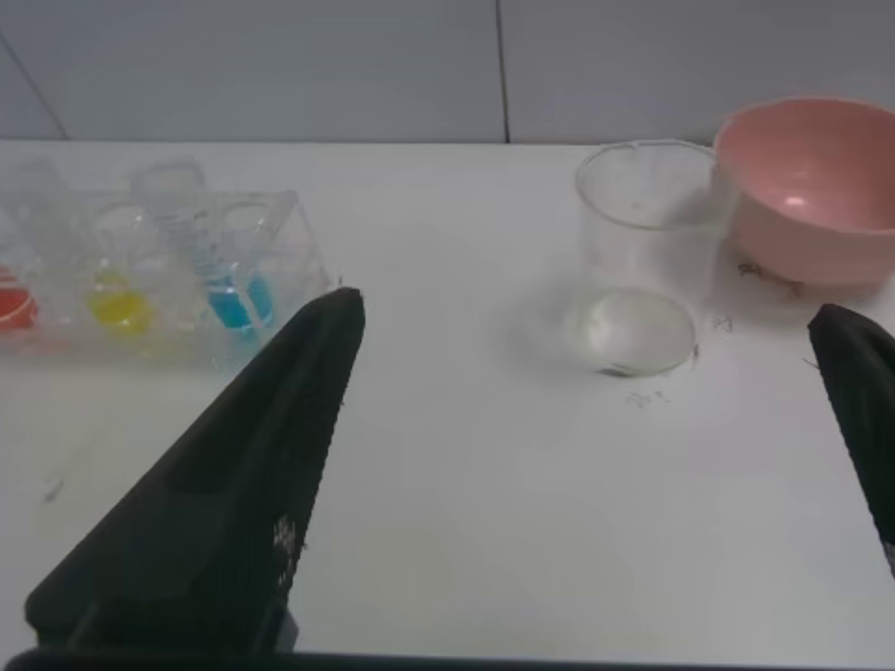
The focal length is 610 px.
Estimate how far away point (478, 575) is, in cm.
27.0
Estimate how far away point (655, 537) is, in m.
0.280
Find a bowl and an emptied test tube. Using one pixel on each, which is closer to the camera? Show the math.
Bowl: at (853, 179), depth ≈ 41.3 cm
Emptied test tube: at (170, 192), depth ≈ 27.5 cm
Comparison: 27.5 < 41.3
Closer to the camera: emptied test tube
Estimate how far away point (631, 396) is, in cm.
33.5
